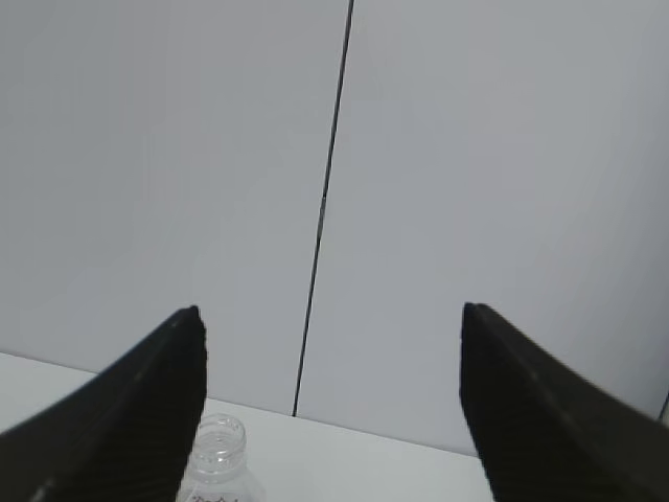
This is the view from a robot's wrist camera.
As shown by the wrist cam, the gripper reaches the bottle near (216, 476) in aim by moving down.
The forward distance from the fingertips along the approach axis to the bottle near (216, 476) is ten centimetres.
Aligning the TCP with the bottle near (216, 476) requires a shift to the left.
